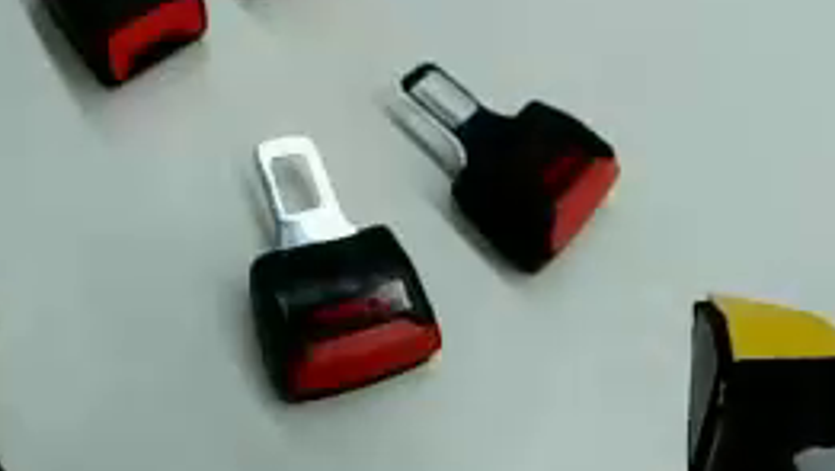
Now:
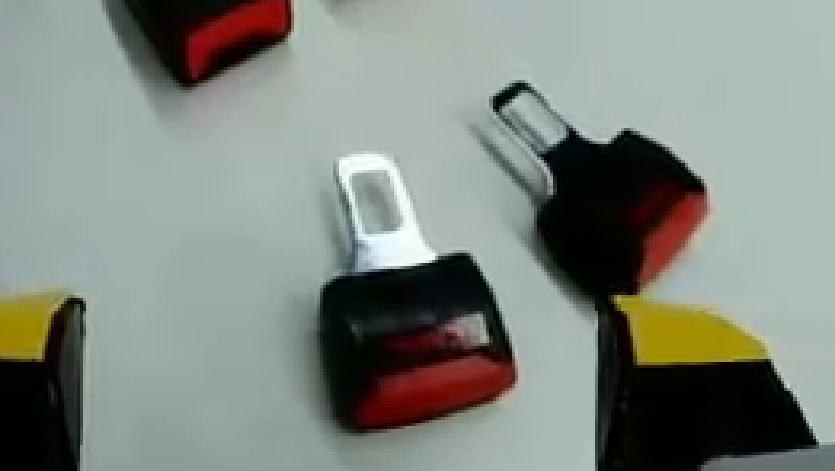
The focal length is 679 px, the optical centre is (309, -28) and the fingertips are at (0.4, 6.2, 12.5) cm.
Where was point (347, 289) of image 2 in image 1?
[273, 265]
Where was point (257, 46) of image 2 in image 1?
[174, 45]
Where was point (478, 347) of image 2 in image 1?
[400, 312]
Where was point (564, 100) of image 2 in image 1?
[471, 78]
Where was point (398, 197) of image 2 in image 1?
[317, 176]
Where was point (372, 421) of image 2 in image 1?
[307, 390]
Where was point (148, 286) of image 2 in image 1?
[82, 279]
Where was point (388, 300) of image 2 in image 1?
[312, 273]
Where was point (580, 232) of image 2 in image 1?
[494, 199]
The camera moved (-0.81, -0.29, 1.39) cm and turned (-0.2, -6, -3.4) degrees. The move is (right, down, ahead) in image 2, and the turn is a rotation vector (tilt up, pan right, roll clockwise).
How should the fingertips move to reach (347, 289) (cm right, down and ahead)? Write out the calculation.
Same point in image 1: (273, 265)
Lens distortion: too large to triangulate
Depth by eye ~ 18.9 cm
Right of the camera ~ 1.1 cm
Down from the camera ~ 9.6 cm
From the fingertips = (right, down, depth) - fingertips = (1.1, 9.6, 18.9) - (0.4, 6.2, 12.5) = (0.7, 3.4, 6.4) cm
Between the fingers? no
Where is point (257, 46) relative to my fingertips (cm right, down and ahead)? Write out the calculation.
Same point in image 1: (174, 45)
Lens distortion: too large to triangulate
Depth by eye ~ 26.5 cm
Right of the camera = (x - centre x) * depth / focal length = (257 - 309) * 26.5 / 679 = -2.0 cm
Down from the camera = (y - centre y) * depth / focal length = (46 - (-28)) * 26.5 / 679 = 2.9 cm
From the fingertips = (right, down, depth) - fingertips = (-2.0, 2.9, 26.5) - (0.4, 6.2, 12.5) = (-2.4, -3.3, 14.0) cm
Between the fingers? no
